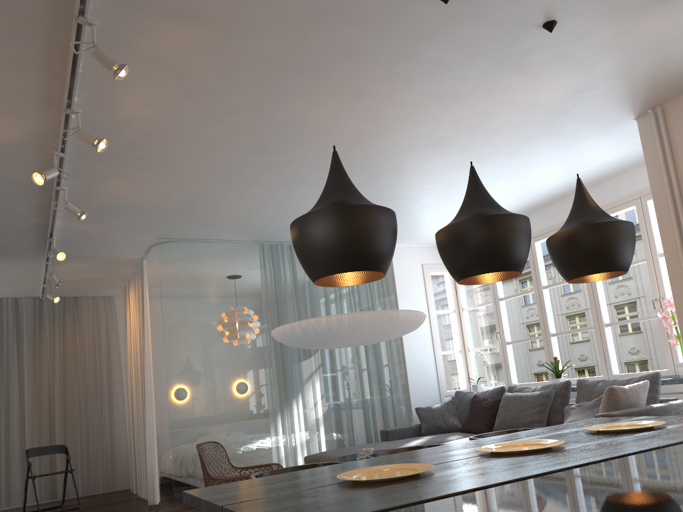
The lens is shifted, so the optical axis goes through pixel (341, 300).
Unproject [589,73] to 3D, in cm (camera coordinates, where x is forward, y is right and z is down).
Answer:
(370, 156, -142)

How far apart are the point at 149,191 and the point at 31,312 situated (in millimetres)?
4377

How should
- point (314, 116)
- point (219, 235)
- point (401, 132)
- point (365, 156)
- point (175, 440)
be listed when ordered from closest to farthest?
point (314, 116), point (401, 132), point (365, 156), point (175, 440), point (219, 235)

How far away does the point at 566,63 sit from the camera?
3535 millimetres

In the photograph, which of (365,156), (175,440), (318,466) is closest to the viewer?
(318,466)

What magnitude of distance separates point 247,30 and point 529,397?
14.0 ft

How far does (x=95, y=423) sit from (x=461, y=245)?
725 centimetres

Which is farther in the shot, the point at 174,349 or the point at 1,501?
the point at 1,501

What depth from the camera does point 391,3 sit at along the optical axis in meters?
2.80

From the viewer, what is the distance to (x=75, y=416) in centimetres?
808

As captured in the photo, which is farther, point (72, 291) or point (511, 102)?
point (72, 291)

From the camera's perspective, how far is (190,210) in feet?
17.6

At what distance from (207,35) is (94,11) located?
1.69 feet

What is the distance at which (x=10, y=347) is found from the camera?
7.88 metres

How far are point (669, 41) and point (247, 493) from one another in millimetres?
3401

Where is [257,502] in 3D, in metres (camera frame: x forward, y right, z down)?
(1.88, -0.27, 0.64)

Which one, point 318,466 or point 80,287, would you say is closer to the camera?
point 318,466

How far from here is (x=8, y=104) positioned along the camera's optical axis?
3296 millimetres

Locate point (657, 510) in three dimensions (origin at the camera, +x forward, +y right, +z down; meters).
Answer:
(0.38, 0.20, 0.13)

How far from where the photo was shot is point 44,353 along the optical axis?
317 inches

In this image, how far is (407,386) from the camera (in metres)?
7.16

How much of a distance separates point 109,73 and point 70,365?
6047 mm

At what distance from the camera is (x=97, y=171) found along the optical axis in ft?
14.1
